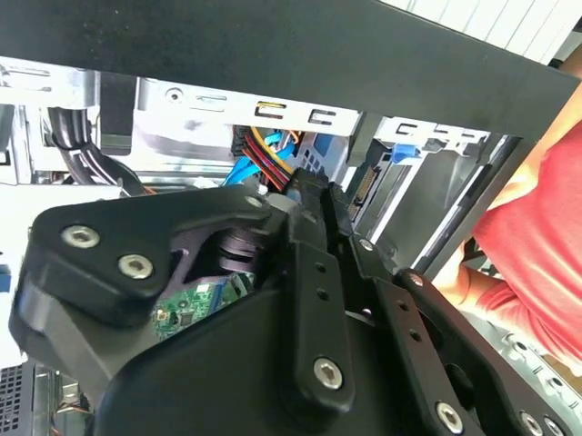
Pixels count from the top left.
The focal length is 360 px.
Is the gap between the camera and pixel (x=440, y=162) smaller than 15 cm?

no

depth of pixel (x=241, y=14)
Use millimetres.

98 mm

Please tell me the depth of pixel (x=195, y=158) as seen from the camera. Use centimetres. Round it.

32 cm

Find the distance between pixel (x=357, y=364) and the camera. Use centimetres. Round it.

8 cm

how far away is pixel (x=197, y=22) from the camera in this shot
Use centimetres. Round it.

9 cm

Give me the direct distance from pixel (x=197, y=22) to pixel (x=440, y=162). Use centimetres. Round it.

20 cm

